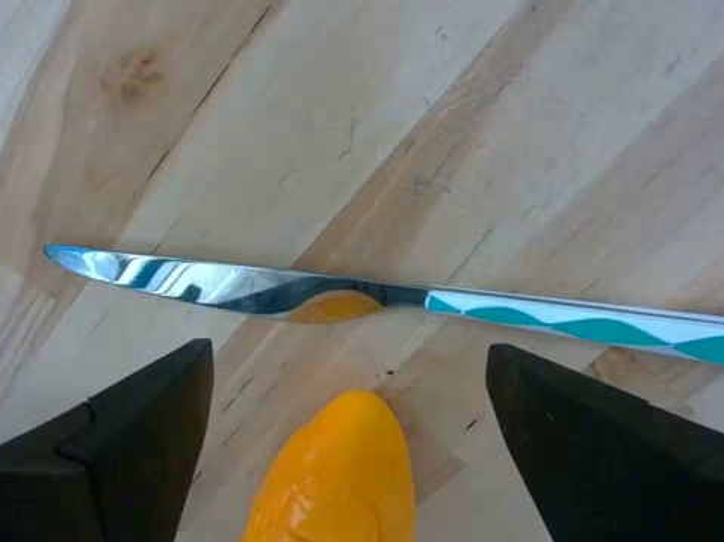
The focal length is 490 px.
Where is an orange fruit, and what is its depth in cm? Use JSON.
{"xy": [333, 471], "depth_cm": 12.5}
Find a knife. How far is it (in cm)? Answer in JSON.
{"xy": [423, 299], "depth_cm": 14.4}
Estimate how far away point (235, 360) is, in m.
0.16
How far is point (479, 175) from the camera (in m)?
0.14
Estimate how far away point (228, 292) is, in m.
0.15
